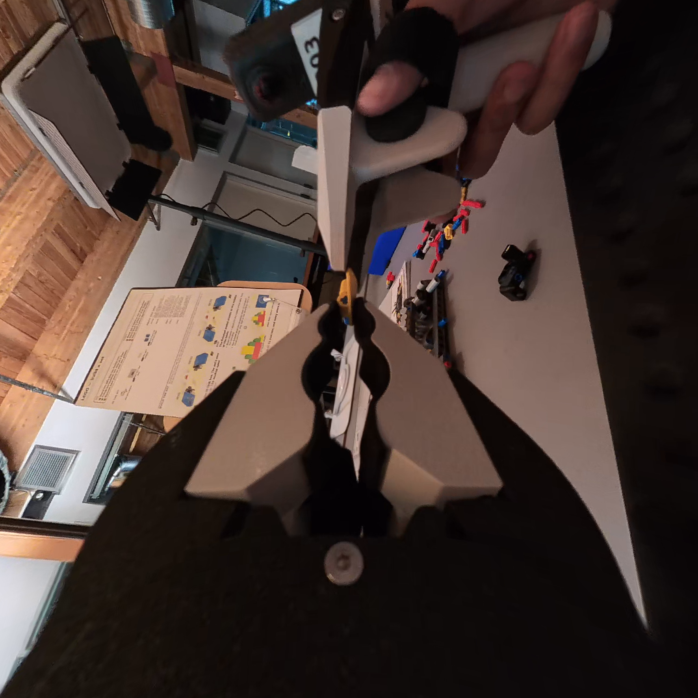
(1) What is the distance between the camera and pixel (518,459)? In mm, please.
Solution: 71 mm.
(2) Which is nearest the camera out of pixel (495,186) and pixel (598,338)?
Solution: Pixel (598,338).
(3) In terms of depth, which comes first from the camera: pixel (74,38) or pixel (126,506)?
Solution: Pixel (126,506).
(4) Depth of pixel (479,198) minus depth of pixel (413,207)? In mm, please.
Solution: 131 mm.
